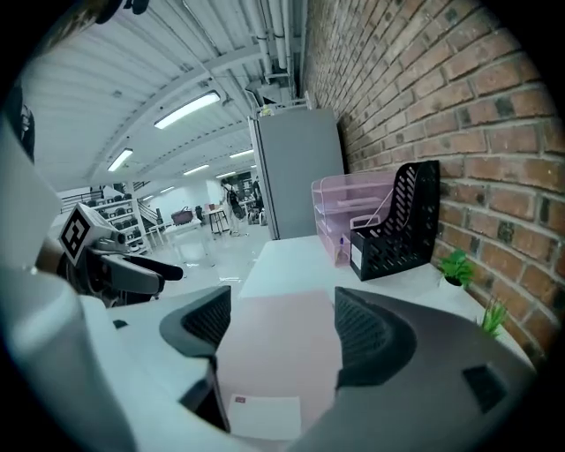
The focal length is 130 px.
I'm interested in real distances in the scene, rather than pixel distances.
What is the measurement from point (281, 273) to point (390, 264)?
1.098 ft

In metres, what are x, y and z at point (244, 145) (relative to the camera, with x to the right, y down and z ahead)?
(-1.097, -2.369, 3.566)

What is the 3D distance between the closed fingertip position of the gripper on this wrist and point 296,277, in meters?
0.319

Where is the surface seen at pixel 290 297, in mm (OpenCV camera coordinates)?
(22, 177, 296)

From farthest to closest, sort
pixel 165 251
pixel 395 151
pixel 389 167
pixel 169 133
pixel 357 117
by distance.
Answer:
1. pixel 165 251
2. pixel 169 133
3. pixel 357 117
4. pixel 389 167
5. pixel 395 151

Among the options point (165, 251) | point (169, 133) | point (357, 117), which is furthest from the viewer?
point (165, 251)

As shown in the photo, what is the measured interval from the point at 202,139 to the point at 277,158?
3.503 meters

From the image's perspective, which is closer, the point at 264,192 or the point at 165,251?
the point at 264,192

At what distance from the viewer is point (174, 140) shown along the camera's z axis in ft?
8.286

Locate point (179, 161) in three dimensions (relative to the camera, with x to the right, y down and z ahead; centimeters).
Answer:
(-344.4, -211.0, 360.6)

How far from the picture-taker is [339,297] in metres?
0.079

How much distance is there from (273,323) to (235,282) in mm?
1633

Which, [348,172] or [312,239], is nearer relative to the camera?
[312,239]

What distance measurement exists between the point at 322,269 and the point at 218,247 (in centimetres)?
306.0

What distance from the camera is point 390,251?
0.933 feet

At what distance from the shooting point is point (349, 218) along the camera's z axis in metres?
0.440

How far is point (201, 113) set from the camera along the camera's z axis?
1.951 m

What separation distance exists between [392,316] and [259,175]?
862 millimetres

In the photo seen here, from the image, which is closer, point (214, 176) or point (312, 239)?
point (312, 239)

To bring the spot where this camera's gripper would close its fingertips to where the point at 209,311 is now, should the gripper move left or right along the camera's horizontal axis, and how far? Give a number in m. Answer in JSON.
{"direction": "left", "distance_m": 0.031}

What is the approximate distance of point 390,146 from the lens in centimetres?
38.7

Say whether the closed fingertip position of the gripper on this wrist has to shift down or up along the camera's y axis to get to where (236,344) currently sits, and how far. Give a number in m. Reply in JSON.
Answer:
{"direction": "down", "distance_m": 0.173}

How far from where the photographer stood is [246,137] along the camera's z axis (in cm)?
340.5

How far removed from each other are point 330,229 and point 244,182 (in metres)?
3.970

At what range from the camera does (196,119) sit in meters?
2.079

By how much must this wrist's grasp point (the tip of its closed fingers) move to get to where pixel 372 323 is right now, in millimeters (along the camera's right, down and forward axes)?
(50, -5, -59)

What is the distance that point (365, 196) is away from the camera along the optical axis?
41.8 cm
